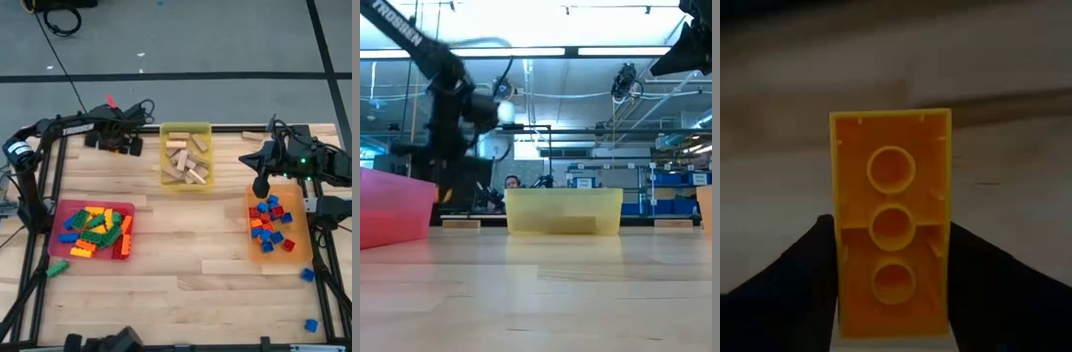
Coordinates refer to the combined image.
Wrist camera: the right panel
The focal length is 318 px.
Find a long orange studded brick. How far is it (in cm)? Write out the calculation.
Pixel: (890, 196)
Endpoints: (835, 230), (950, 230)
Apparent size = 950 - 835 = 115 px
Actual size ~ 3.1 cm
Distance from the camera = focal length * actual size / apparent size = 318 * 3.1 / 115 = 8.6 cm
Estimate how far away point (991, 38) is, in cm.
13.5
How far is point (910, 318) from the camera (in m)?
0.087
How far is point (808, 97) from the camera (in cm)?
15.7
